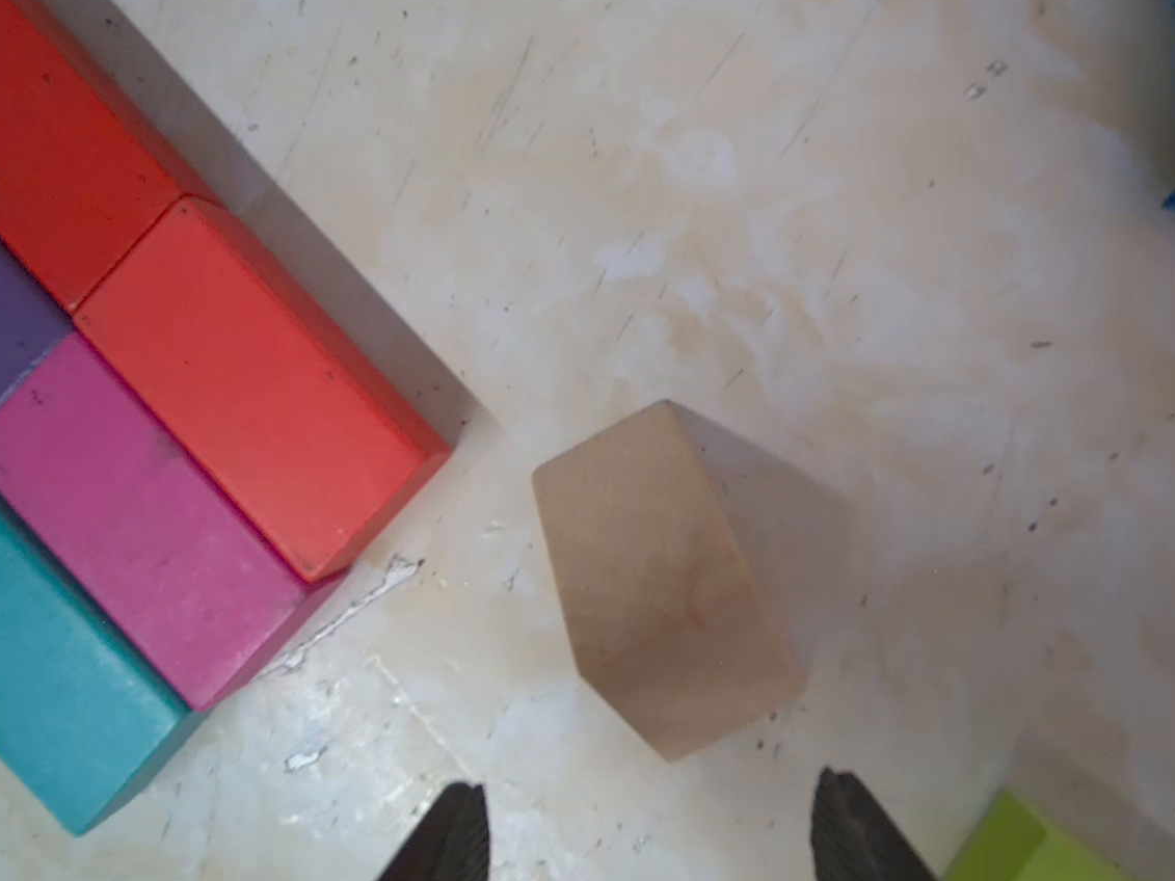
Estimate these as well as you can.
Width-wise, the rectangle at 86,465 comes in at 28 millimeters.
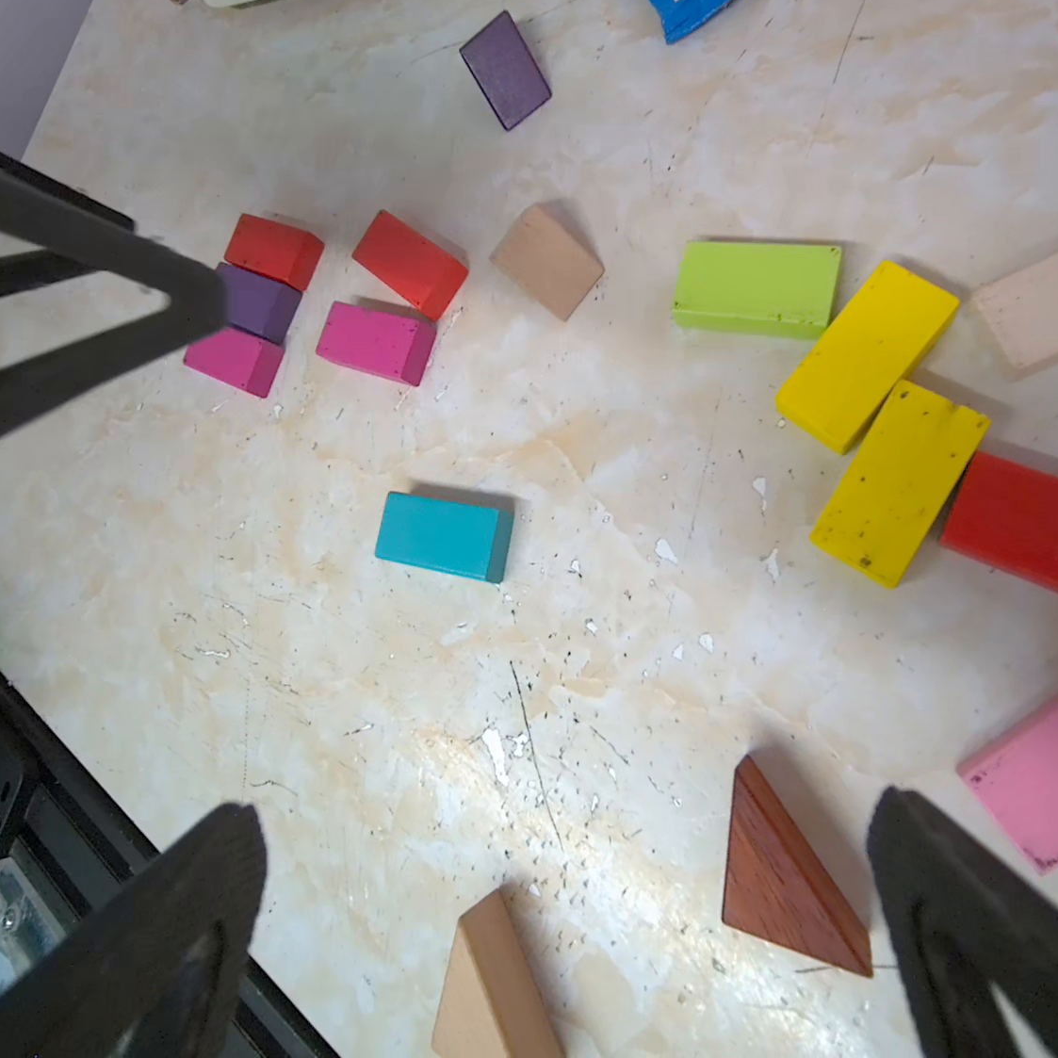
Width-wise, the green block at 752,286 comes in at 34 millimeters.
